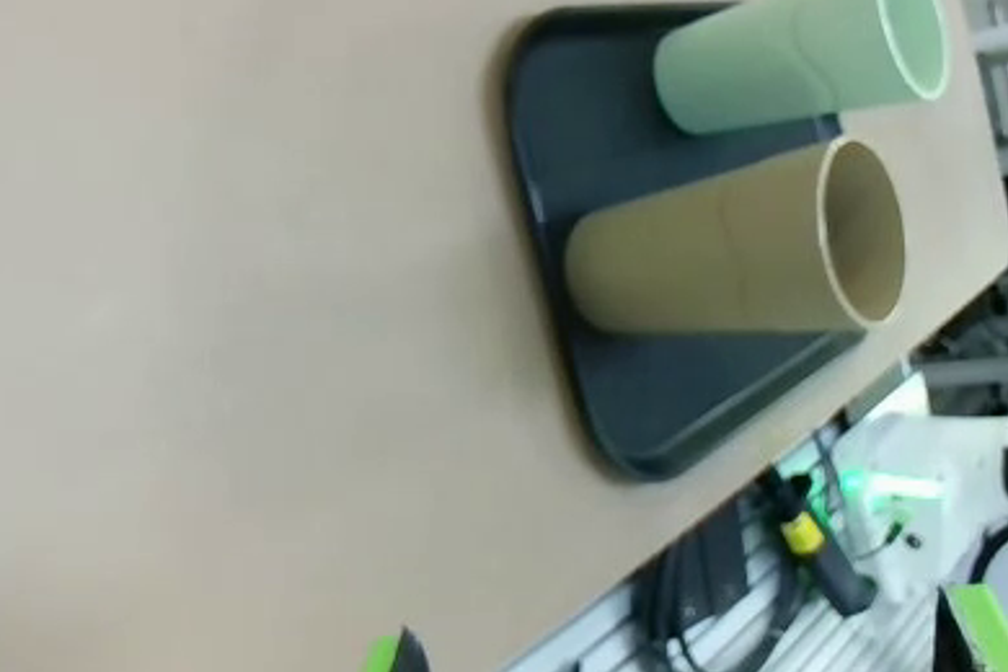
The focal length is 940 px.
Relative to the tan cup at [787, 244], is steering to the left a move away from or toward it?
away from
Does the right side of the frame lie nearer to the tan cup than the left side does?
yes
